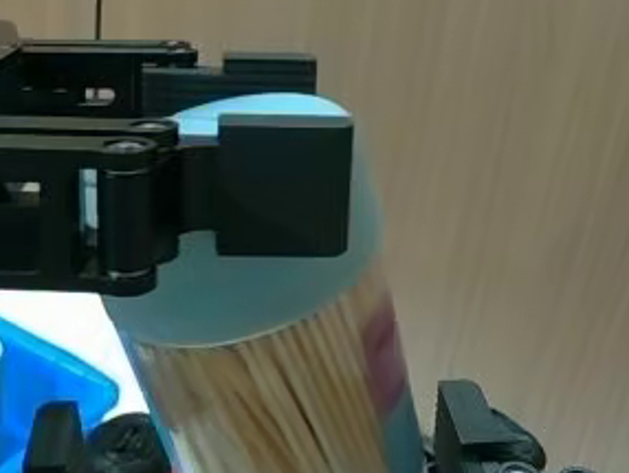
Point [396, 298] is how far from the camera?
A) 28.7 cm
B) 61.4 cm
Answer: B) 61.4 cm
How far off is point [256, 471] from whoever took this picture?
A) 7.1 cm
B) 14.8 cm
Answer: B) 14.8 cm
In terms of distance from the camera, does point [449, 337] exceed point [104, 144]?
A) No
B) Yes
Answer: B) Yes
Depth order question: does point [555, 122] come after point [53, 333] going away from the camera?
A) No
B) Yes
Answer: A) No
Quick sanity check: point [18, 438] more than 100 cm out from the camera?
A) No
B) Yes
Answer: A) No
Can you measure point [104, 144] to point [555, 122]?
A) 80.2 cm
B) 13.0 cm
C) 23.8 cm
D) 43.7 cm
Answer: D) 43.7 cm
